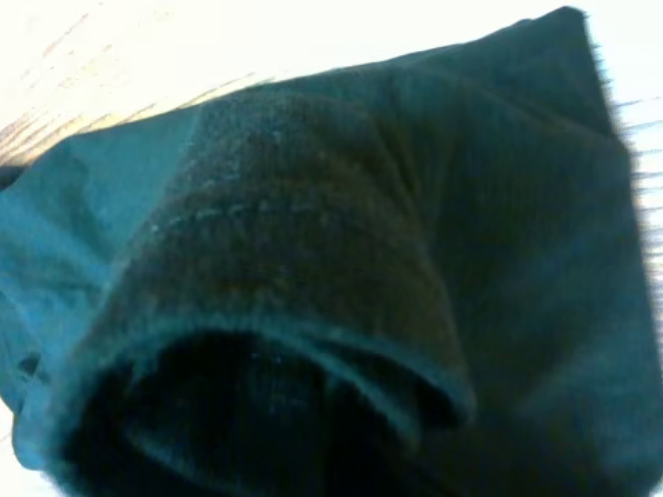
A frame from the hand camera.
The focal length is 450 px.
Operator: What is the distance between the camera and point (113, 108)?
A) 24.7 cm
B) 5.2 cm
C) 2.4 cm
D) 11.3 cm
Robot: A
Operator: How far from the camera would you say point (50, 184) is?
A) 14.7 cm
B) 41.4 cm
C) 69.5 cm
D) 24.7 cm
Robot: D
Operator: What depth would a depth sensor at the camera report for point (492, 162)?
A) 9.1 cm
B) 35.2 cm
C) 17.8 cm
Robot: C
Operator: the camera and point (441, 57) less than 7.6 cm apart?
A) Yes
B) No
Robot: B
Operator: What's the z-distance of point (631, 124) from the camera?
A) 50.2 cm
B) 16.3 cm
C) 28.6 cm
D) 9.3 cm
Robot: B
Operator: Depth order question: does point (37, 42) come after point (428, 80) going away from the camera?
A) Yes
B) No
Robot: A
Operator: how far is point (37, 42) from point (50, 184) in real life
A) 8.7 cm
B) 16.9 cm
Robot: A
